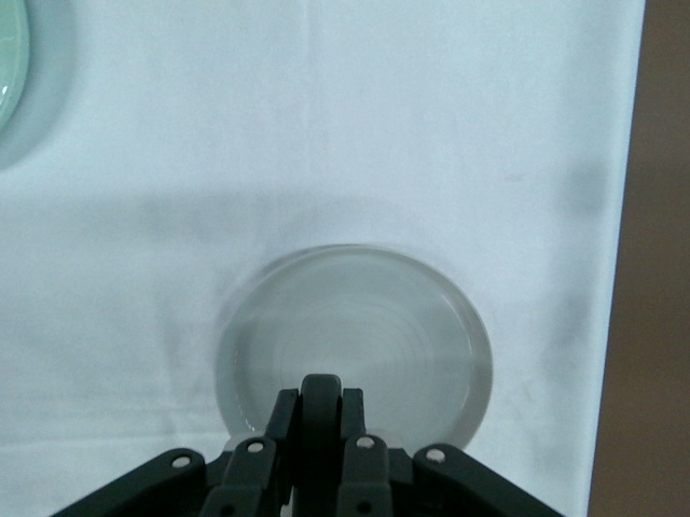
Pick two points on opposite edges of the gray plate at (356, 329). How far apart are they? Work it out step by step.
Real size ≈ 18.4 cm
Edges: (220, 336), (490, 355)
Size in the image = √((490 − 220)² + (355 − 336)²) = 271 px
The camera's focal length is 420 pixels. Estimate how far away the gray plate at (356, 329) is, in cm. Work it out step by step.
Distance = focal length × real size ÷ size in the image = 420 × 18.4 ÷ 271 = 28.5 cm
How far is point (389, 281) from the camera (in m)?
0.273
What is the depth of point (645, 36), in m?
0.248
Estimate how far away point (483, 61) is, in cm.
24.9
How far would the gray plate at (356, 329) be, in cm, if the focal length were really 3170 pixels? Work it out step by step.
Distance = focal length × real size ÷ size in the image = 3170 × 18.4 ÷ 271 = 215.2 cm
